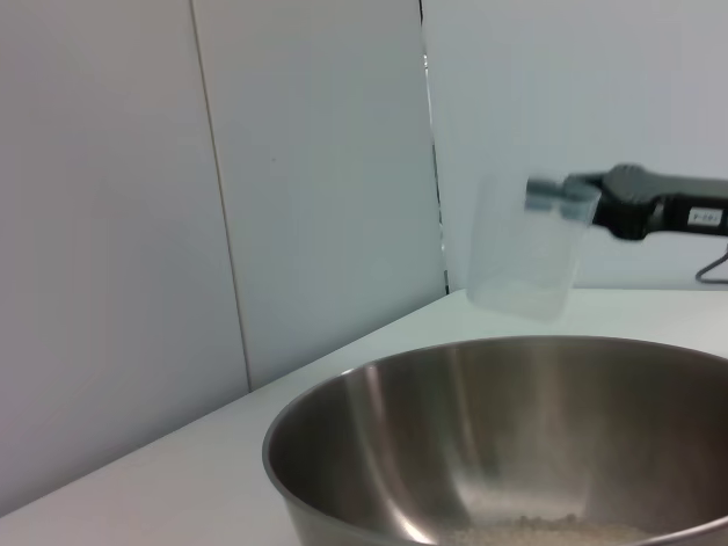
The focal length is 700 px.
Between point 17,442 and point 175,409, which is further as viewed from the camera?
point 175,409

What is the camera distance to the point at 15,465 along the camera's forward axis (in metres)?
0.490

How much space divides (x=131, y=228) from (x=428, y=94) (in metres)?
0.467

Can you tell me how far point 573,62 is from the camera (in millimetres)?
795

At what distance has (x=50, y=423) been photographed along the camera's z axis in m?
0.509

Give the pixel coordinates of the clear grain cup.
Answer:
(522,260)

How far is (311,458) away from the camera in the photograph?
0.338 meters

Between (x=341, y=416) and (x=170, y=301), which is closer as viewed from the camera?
(x=341, y=416)

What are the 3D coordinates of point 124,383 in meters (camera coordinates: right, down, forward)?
(-0.189, 0.087, 0.557)

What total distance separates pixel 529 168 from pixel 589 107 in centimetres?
9.7

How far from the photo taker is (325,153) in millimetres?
737

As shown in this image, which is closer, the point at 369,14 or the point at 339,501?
the point at 339,501

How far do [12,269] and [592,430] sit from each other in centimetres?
38.5

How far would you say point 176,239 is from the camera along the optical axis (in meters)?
0.590

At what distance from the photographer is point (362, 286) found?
2.626 feet

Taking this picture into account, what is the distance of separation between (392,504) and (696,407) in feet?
0.518

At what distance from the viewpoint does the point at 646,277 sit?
2.679 feet

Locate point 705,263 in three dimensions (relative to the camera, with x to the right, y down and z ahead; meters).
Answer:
(0.371, -0.010, 0.781)

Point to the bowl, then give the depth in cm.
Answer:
(479,424), 40.2 cm
